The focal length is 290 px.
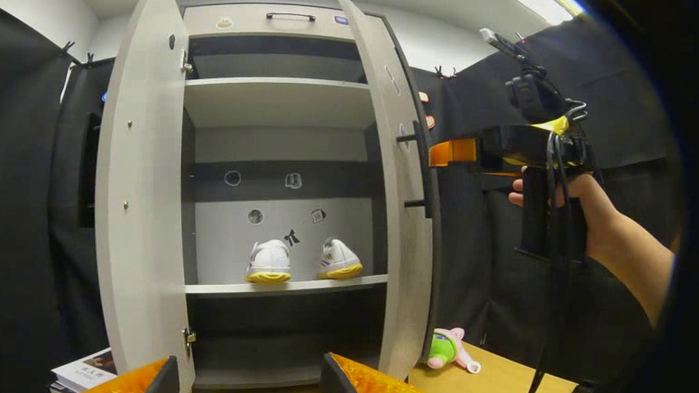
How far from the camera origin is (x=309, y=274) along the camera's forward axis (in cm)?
76.5

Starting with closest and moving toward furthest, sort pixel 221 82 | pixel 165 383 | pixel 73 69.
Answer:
pixel 165 383 < pixel 221 82 < pixel 73 69

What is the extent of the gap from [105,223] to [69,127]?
980mm

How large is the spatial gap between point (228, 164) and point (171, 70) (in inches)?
14.35

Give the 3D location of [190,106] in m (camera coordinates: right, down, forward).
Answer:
(-0.350, -0.256, 0.576)

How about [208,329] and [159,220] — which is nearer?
[159,220]

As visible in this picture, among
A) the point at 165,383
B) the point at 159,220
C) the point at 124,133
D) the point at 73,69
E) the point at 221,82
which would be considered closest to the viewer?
the point at 165,383

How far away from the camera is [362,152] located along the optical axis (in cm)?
85.6

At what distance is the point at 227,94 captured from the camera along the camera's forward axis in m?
0.56

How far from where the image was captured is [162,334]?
26.8 centimetres

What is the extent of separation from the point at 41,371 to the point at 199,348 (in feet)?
2.11

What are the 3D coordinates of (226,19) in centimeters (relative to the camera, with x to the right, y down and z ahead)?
(-24.4, -51.3, 54.2)

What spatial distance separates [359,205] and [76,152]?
1.00 metres

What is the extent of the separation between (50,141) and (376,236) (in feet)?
3.83

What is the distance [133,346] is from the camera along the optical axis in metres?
0.18

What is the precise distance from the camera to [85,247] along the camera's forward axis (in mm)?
627

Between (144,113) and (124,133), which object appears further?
(144,113)

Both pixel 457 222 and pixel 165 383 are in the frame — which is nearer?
pixel 165 383

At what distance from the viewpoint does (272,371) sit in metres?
0.44

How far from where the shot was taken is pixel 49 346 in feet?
1.31

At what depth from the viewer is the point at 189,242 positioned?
1.870 ft

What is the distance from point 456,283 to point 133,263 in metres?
1.16

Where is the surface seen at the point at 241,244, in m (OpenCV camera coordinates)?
(-0.282, 0.143, 0.707)
